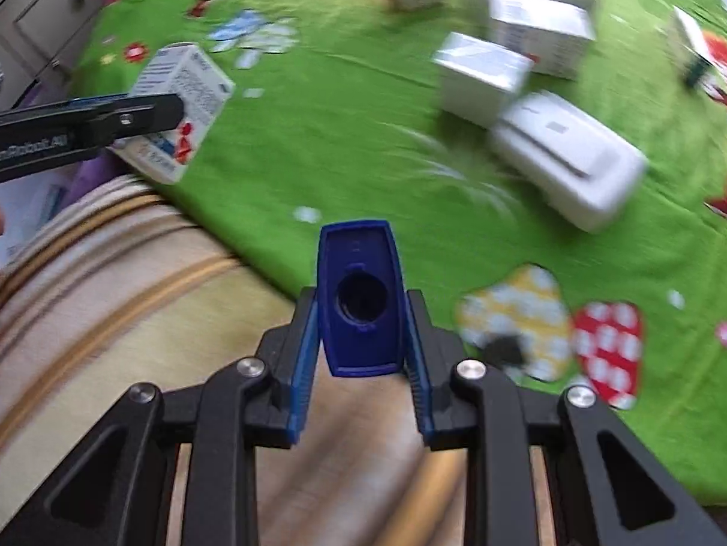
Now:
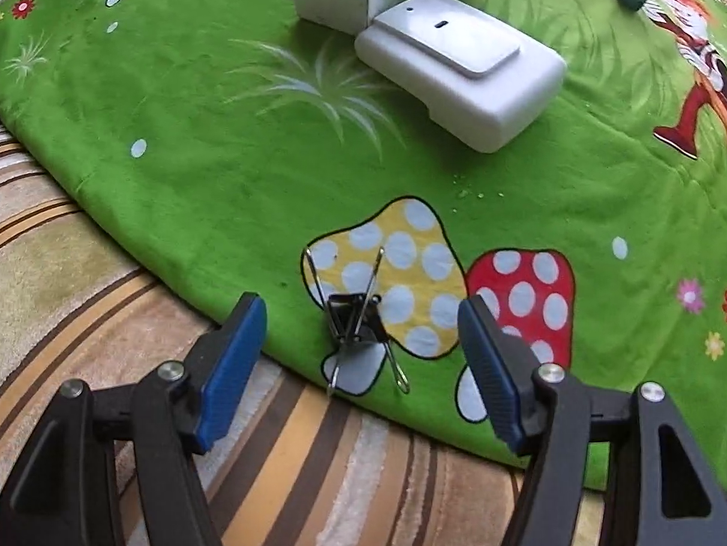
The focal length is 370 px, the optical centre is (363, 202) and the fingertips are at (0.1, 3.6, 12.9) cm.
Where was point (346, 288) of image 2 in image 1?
[490, 331]
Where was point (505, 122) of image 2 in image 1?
[603, 210]
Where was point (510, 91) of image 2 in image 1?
[608, 186]
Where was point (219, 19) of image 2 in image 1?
[363, 99]
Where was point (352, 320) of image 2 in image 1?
[492, 354]
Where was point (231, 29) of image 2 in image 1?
[377, 111]
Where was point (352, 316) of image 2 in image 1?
[492, 351]
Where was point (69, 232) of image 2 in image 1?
[243, 283]
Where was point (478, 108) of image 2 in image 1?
[585, 200]
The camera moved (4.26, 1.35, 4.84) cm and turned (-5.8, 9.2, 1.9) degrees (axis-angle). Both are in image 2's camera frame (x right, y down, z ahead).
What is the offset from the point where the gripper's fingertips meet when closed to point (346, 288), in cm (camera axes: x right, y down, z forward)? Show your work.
In image 1: (490, 331)
Lens distortion: too large to triangulate
Depth: about 13.3 cm
Right of the camera = (x - centre x) * depth / focal length = (346 - 363) * 13.3 / 370 = -0.6 cm
Down from the camera = (y - centre y) * depth / focal length = (288 - 202) * 13.3 / 370 = 3.1 cm
Offset = (right, down, depth) - fingertips = (-0.6, 3.1, 13.3) - (0.1, 3.6, 12.9) = (-0.7, -0.5, 0.4) cm
Would the fingertips close on that exact spot? yes
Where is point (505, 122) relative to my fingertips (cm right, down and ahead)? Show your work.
In image 1: (603, 210)
Lens distortion: too large to triangulate
Depth: about 12.7 cm
Right of the camera: about 5.2 cm
Down from the camera: about -2.9 cm
Offset = (right, down, depth) - fingertips = (5.2, -2.9, 12.7) - (0.1, 3.6, 12.9) = (5.1, -6.5, -0.2) cm
Would the fingertips close on that exact spot? no
